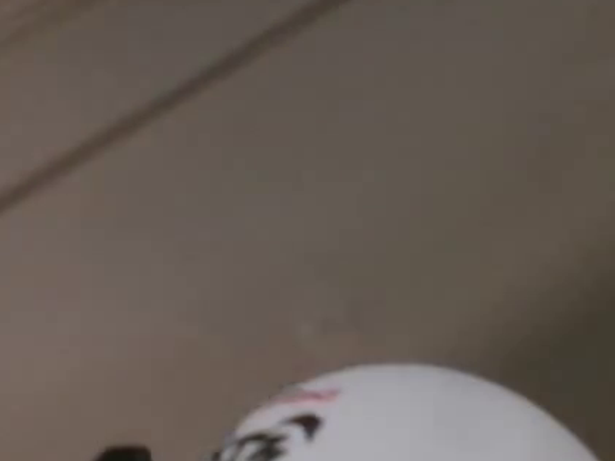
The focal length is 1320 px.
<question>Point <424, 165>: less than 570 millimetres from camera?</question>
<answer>yes</answer>
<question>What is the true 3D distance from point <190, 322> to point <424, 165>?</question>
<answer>~53 millimetres</answer>
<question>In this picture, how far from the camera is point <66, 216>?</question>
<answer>~235 millimetres</answer>
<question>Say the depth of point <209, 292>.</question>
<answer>~235 millimetres</answer>
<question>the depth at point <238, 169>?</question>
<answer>~242 millimetres</answer>
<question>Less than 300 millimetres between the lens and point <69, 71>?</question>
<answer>yes</answer>
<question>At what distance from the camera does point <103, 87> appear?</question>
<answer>~243 millimetres</answer>
